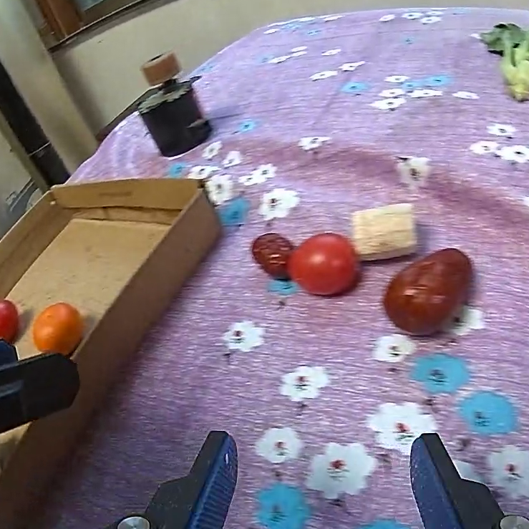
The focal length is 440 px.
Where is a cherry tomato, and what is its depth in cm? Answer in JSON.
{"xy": [327, 267], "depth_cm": 20.3}
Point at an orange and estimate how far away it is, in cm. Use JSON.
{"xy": [56, 331], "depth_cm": 22.3}
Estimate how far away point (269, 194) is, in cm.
26.7
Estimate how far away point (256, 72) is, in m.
0.468
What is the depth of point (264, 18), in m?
1.169
